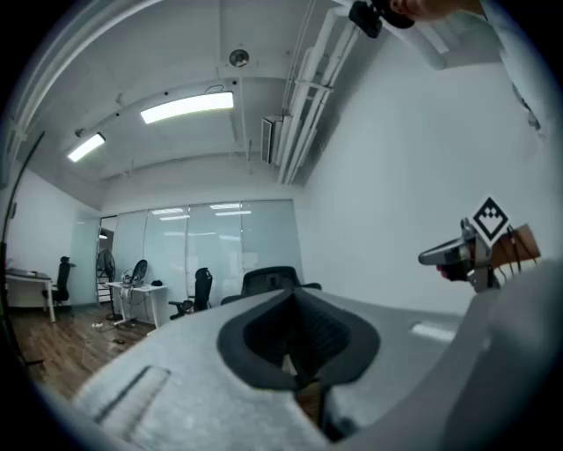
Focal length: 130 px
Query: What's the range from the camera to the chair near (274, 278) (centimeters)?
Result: 65.6 cm
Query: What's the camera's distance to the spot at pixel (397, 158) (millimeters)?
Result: 810 mm
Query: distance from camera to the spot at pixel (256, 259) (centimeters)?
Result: 238.1 cm
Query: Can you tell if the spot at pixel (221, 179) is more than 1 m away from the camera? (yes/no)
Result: Yes
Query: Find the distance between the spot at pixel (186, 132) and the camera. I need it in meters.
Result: 1.804 m
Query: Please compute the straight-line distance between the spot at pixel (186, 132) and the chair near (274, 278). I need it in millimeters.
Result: 2907 mm
